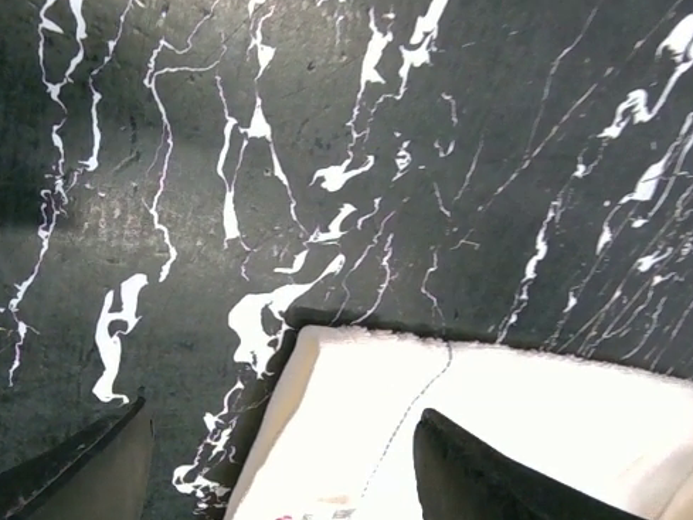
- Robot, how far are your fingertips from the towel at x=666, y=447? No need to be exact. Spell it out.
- Thirty-seven centimetres
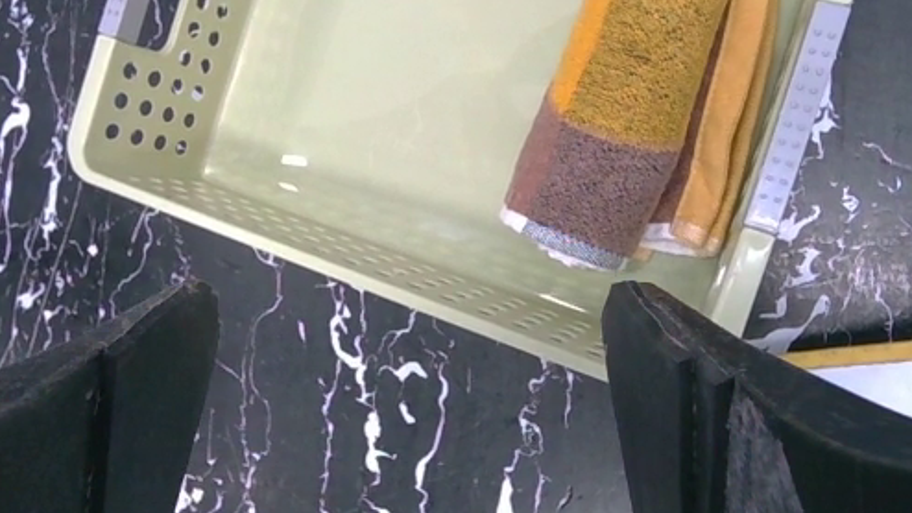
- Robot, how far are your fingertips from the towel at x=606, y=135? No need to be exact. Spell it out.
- Seventeen centimetres
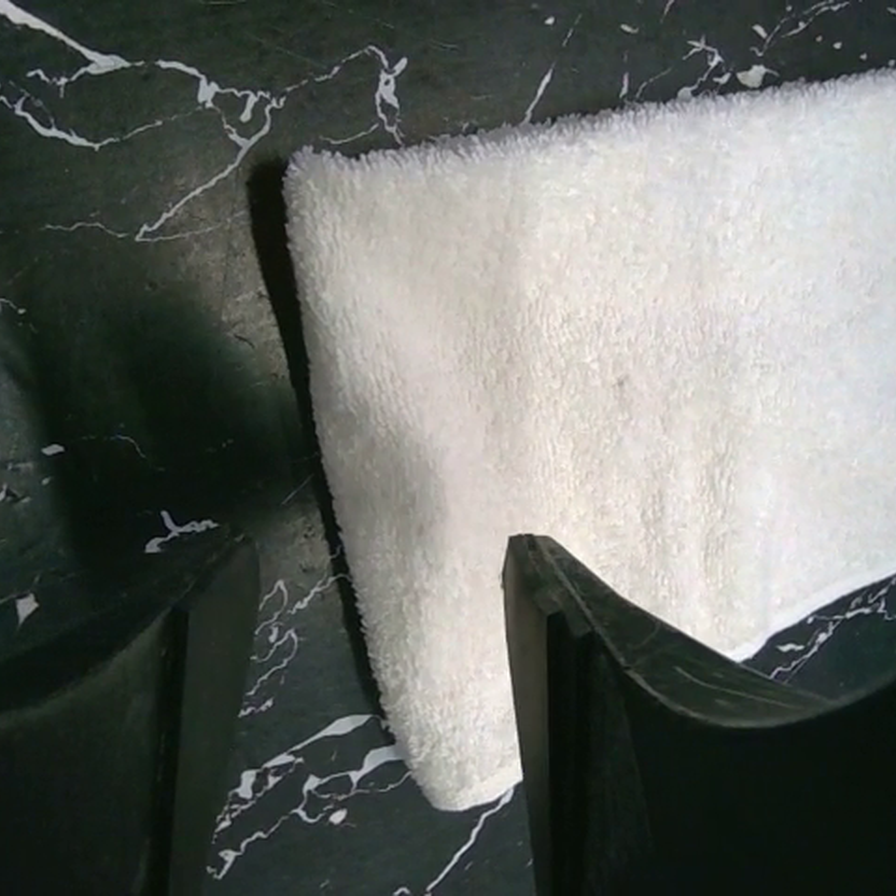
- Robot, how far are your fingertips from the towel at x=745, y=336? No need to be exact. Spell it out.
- Eleven centimetres
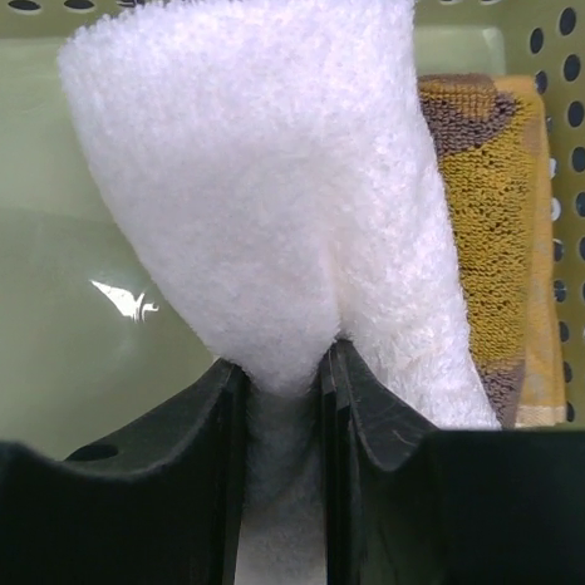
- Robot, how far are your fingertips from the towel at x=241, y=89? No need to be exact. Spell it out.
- Seven centimetres
